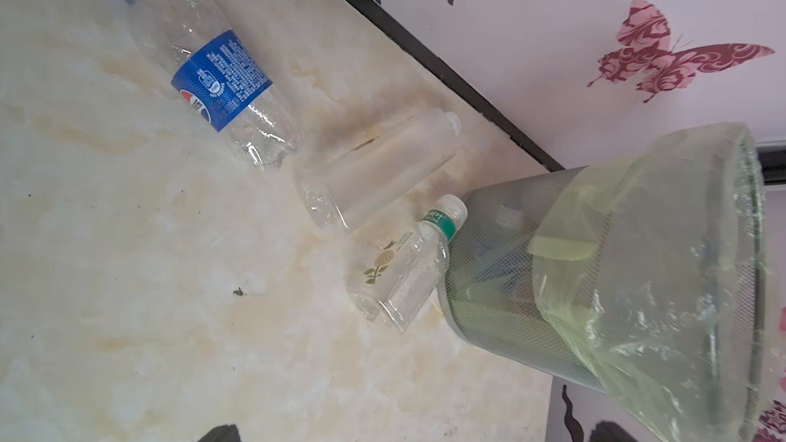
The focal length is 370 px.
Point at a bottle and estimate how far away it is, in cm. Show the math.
Pixel: (181, 30)
Endpoints: (169, 72), (228, 22)
Size in the image = √((228 − 169)² + (72 − 22)²) = 77 px
Real size ≈ 5.1 cm
Distance from the camera = focal length × real size / size in the image = 370 × 5.1 / 77 = 24.5 cm
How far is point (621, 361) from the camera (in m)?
0.271
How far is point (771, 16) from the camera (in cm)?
37.1
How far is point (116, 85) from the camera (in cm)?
25.8
